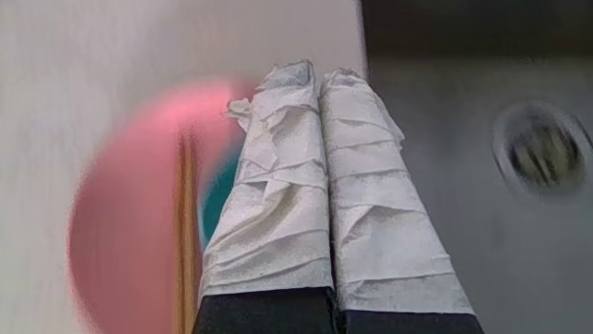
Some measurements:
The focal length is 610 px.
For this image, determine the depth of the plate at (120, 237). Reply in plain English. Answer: Around 0.391 metres.
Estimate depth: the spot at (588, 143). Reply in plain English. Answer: 0.703 metres, roughly.
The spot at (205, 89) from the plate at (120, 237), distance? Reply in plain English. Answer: 0.115 metres
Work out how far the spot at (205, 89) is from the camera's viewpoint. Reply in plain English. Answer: That's 0.419 metres.
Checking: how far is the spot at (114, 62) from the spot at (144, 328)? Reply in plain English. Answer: The distance is about 0.194 metres.
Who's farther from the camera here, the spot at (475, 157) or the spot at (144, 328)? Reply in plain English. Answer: That's the spot at (475, 157).
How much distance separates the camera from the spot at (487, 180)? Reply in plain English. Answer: Somewhere near 0.675 metres.
